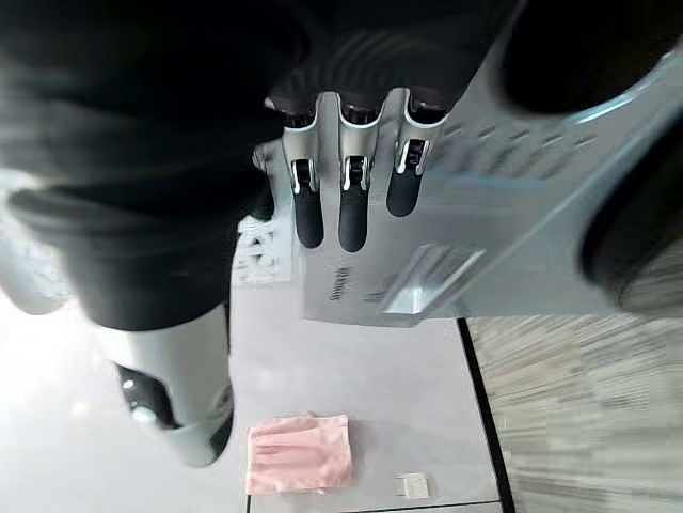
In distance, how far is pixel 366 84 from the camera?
8.2 centimetres

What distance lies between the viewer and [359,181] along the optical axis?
15.2cm

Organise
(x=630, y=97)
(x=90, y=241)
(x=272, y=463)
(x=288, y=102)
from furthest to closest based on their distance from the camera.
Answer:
(x=272, y=463)
(x=630, y=97)
(x=288, y=102)
(x=90, y=241)

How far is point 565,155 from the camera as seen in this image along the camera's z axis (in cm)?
17.0

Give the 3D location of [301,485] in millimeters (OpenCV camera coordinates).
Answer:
(-73, 677, 1066)

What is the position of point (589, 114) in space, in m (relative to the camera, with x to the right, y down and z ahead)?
(0.117, -0.069, 0.149)

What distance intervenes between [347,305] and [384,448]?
1018 mm

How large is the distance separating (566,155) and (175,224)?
191mm

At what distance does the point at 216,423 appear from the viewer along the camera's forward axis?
0.303 ft

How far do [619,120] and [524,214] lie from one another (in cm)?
7.0

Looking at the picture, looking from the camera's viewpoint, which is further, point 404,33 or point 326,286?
point 326,286

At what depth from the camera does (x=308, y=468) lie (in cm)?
108.3

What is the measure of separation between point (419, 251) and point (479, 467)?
1206 mm

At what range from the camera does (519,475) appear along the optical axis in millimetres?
1105

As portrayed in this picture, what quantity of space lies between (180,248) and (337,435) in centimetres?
117.4

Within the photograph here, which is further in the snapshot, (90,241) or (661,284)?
(661,284)

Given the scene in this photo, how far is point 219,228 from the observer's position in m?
0.067

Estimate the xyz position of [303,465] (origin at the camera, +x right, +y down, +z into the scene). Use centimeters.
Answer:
(-6.8, 62.5, 108.7)

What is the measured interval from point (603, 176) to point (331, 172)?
15.1cm

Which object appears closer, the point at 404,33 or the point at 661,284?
the point at 404,33

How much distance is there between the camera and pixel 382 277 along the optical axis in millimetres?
277

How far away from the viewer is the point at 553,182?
0.187m

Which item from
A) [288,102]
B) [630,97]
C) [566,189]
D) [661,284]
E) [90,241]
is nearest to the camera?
[90,241]
